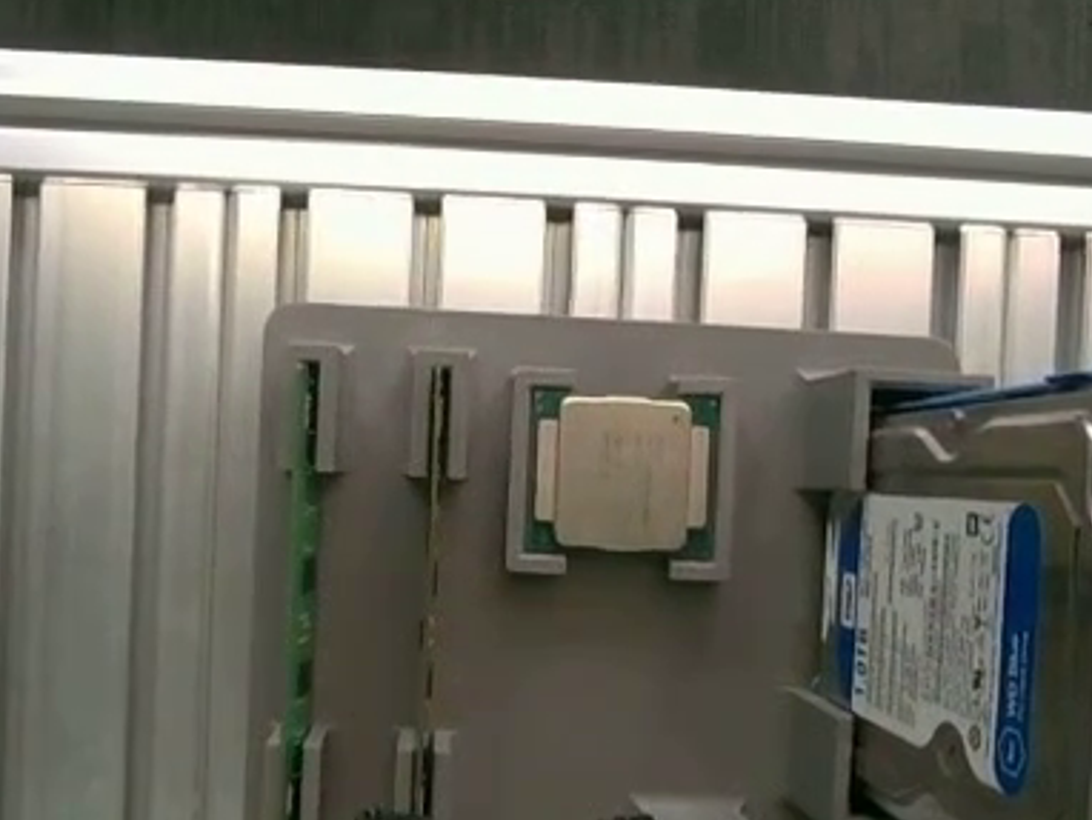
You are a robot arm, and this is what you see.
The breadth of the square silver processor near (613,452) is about 4.4 centimeters.
